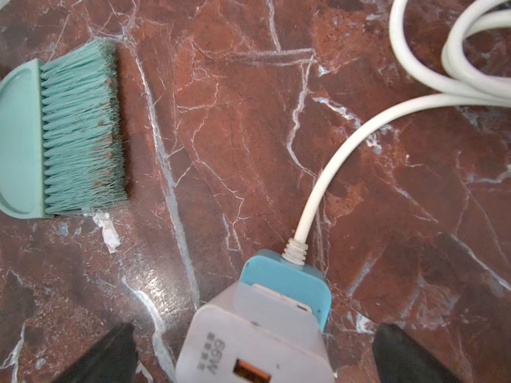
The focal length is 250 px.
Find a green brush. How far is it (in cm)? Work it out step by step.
Location: (49, 153)
Edge pixels: (8, 74), (19, 217)
Span in the image = sqrt((19 - 8)^2 + (217 - 74)^2) = 143 px
Actual span ≈ 11.1 cm
Depth = focal length * actual span / span in the image = 250 * 11.1 / 143 = 19.4 cm
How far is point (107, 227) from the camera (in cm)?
18.6
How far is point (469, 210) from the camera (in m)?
0.151
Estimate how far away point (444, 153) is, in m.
0.157
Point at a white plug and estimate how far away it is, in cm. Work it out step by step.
Location: (254, 363)
Edge pixels: (183, 347), (324, 347)
Span in the image = 324 - 183 = 141 px
Actual span ≈ 4.9 cm
Depth = focal length * actual span / span in the image = 250 * 4.9 / 141 = 8.7 cm
